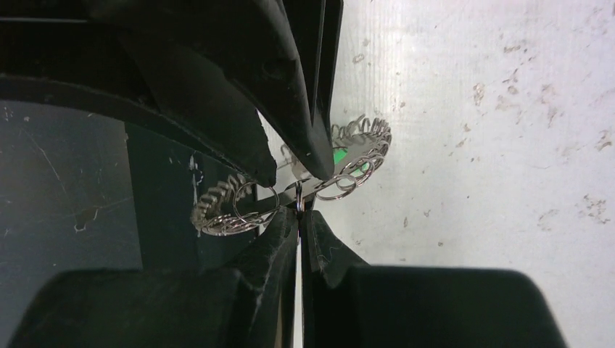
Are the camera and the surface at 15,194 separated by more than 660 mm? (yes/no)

No.

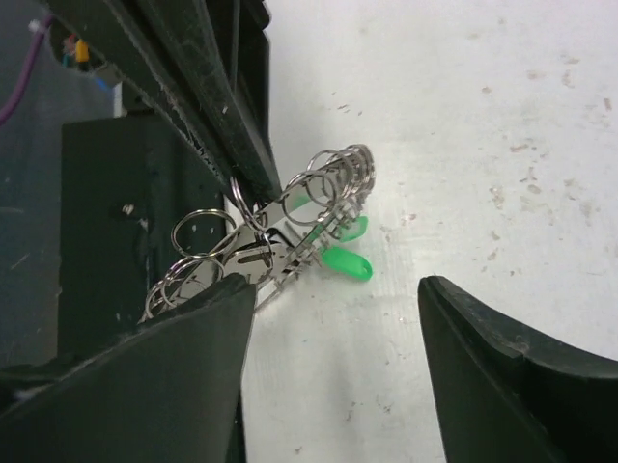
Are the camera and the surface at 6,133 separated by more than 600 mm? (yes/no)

No.

